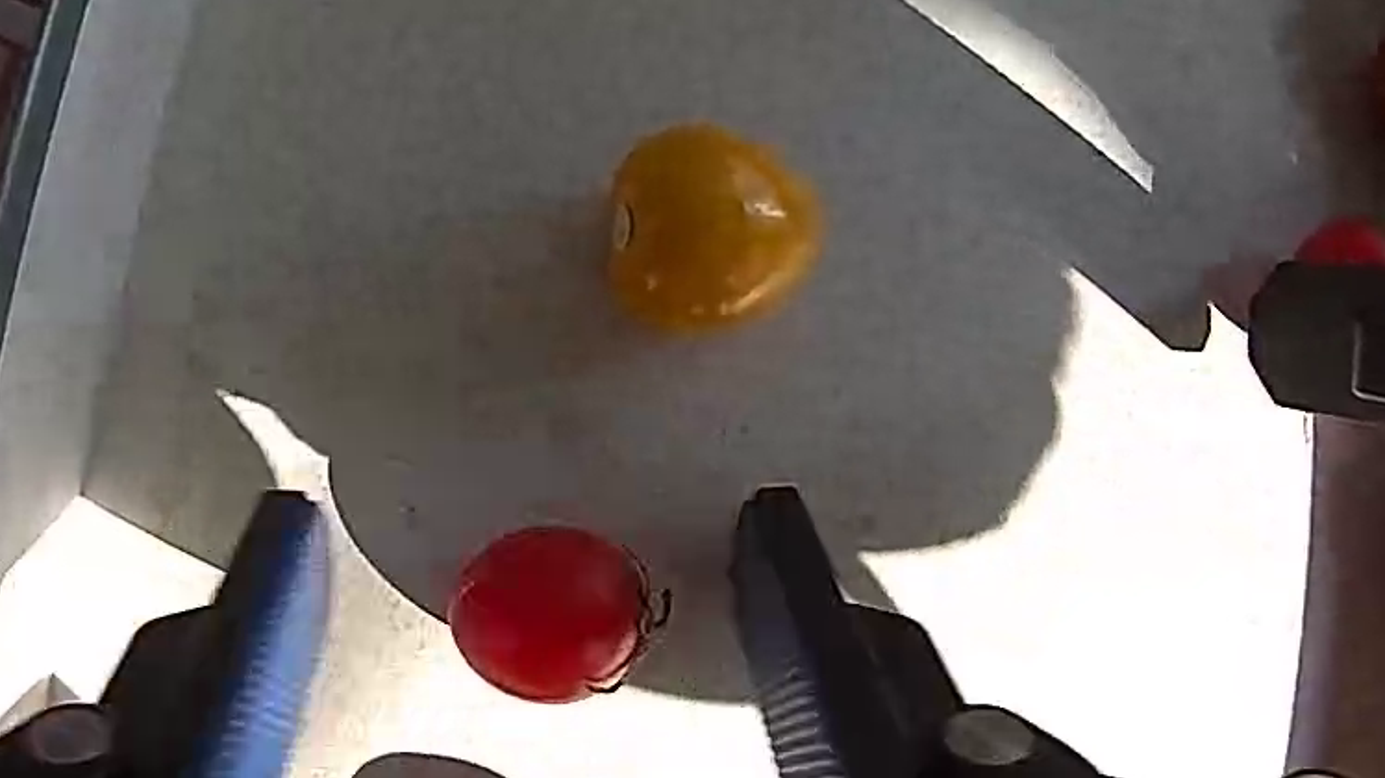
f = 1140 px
**Question:** In the image, should the yellow tomato at column 710, row 225 move up or down to reach the red cherry tomato at column 552, row 614?
(A) down
(B) up
**Answer:** A

**Question:** Is the yellow tomato at column 710, row 225 narrower than 5 cm or not?
(A) Yes
(B) No
**Answer:** A

**Question:** Is the red cherry tomato at column 552, row 614 wider than what fits between fingers that open to 1 cm?
(A) No
(B) Yes
**Answer:** B

